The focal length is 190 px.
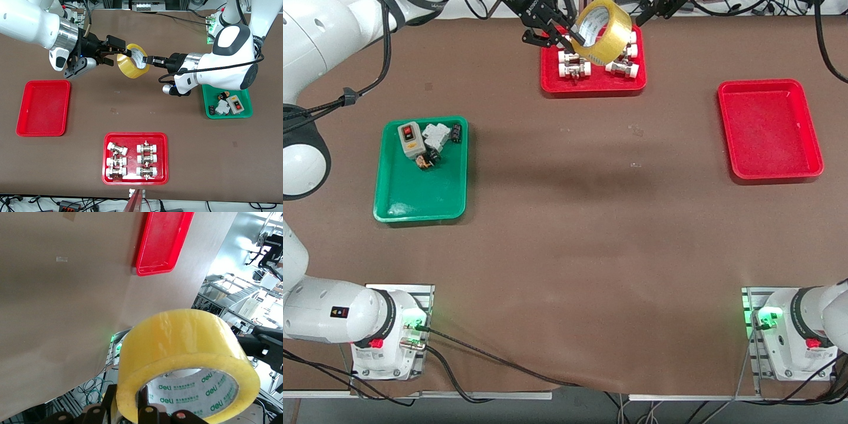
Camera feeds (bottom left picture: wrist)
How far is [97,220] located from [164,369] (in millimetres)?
525

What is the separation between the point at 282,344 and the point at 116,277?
21.62 inches

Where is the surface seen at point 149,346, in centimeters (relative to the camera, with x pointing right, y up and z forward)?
(0.5, -1.9, 12.8)

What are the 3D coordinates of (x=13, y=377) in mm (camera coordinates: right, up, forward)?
(-419, -194, 604)

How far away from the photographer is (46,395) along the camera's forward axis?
30.48 inches

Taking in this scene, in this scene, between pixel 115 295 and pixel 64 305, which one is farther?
pixel 115 295

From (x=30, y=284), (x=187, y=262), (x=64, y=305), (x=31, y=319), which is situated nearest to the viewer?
(x=30, y=284)

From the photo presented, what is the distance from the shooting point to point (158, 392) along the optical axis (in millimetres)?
186

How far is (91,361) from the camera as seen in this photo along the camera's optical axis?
886 mm

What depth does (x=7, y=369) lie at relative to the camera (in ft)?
1.877

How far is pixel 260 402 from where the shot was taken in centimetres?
58.3

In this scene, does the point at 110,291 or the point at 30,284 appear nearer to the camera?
the point at 30,284

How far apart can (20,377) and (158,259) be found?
0.695 metres

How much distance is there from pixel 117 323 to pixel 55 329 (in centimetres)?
30.4

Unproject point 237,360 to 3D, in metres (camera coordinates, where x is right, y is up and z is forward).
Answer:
(0.060, -0.027, 0.117)

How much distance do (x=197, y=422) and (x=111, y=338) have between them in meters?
0.824

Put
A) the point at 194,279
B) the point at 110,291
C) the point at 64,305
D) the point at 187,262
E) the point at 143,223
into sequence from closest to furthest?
the point at 64,305
the point at 143,223
the point at 110,291
the point at 187,262
the point at 194,279

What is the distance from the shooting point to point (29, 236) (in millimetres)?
427

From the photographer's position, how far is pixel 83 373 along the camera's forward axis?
89.9cm

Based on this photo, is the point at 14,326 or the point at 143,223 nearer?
the point at 14,326

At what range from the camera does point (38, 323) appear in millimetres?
566

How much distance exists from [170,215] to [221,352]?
0.747 metres

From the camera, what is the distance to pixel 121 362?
5.77 inches
